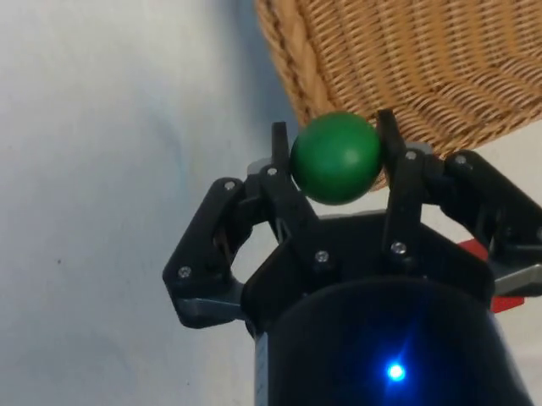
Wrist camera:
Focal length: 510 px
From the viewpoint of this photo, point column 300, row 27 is 34 centimeters away.
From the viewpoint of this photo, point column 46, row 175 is 39 centimeters away.
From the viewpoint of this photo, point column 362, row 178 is 20 centimeters away.
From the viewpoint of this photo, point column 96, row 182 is 39 centimeters away.
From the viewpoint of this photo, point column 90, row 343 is 46 centimeters away.
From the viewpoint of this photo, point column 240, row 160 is 40 centimeters away.
